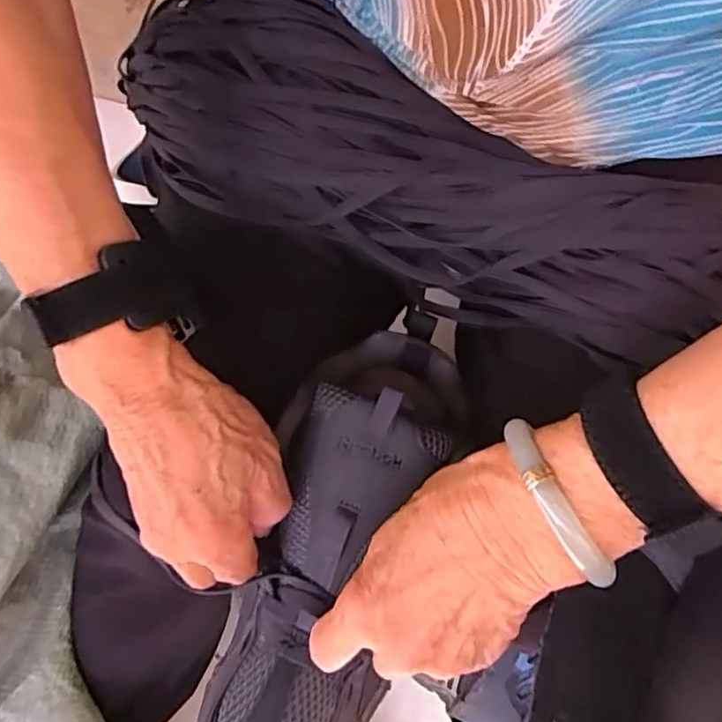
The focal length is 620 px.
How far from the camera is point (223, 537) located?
28.4 centimetres

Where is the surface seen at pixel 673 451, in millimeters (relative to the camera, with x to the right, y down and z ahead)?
(97, 28, 186)

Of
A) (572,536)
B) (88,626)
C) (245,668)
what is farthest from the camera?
(88,626)

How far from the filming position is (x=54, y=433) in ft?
1.648

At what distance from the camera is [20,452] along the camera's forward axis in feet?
1.618

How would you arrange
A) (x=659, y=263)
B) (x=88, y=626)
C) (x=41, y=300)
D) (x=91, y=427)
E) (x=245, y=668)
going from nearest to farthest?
(x=41, y=300), (x=659, y=263), (x=245, y=668), (x=88, y=626), (x=91, y=427)

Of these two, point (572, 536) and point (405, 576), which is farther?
point (405, 576)

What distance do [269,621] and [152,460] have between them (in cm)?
11.4

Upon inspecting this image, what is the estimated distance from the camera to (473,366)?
1.249 ft

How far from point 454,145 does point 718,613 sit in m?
0.265

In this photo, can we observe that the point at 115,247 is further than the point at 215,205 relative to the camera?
No

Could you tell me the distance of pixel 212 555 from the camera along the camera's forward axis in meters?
0.283

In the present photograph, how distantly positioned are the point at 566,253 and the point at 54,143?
0.225 m

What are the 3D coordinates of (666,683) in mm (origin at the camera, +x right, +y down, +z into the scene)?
(142, 148, 287)

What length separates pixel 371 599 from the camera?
25.2cm

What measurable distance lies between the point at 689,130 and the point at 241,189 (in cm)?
22.6

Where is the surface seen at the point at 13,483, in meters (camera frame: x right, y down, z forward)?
(-0.253, 0.088, 0.485)

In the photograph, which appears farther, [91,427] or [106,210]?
[91,427]

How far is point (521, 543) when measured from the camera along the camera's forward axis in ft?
0.750

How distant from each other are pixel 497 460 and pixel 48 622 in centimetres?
41.9

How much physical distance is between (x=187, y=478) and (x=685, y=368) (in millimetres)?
199

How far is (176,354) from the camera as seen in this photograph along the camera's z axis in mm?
267

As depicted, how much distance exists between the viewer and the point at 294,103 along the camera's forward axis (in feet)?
0.998
